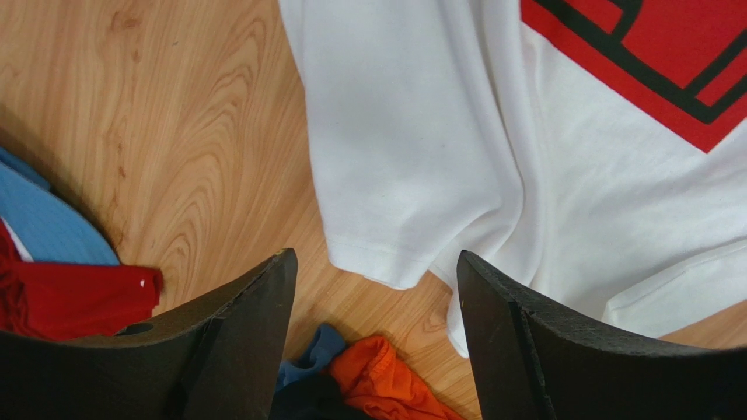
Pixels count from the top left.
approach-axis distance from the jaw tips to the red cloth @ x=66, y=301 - 6.5 centimeters
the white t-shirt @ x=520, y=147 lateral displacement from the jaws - 8.3 centimeters right
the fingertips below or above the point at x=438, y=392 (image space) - above
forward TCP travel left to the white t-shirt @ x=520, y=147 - 9.2 centimeters
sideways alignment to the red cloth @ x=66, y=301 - 26.8 centimeters left
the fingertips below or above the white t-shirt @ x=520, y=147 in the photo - below
